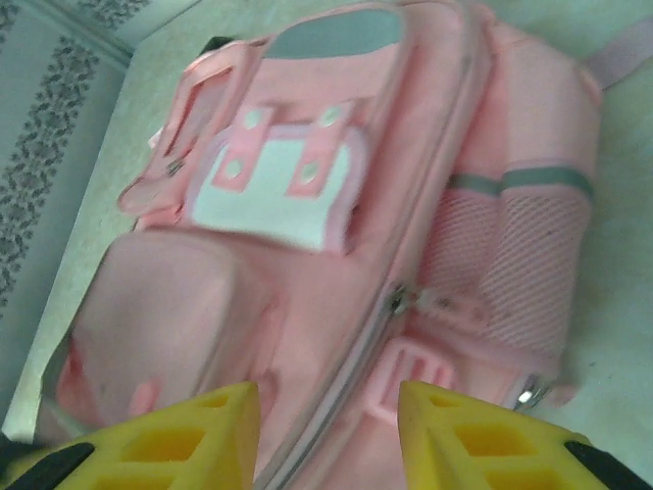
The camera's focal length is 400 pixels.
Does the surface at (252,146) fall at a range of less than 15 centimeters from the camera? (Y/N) N.
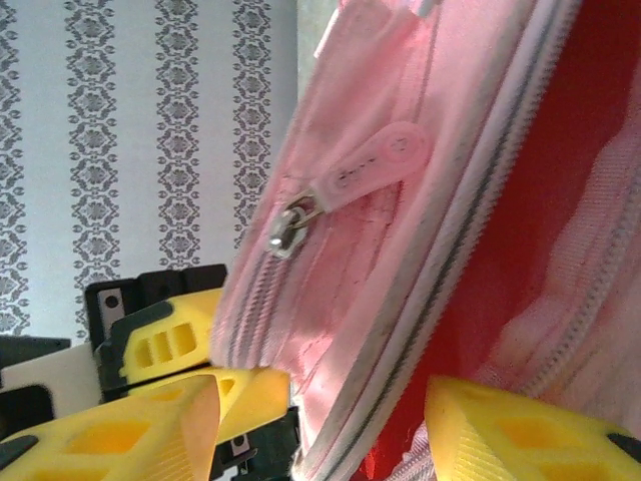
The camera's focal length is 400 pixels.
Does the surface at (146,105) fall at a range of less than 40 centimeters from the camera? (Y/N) N.
